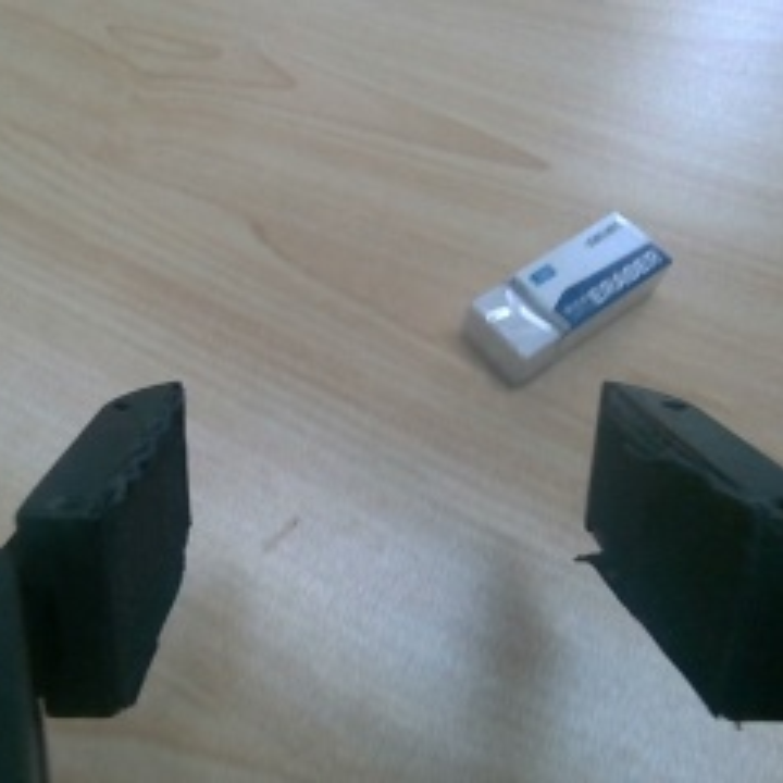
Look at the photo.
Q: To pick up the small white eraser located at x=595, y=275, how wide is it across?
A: 0.7 inches wide.
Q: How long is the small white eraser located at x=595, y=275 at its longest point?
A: It measures roughly 1.7 inches.
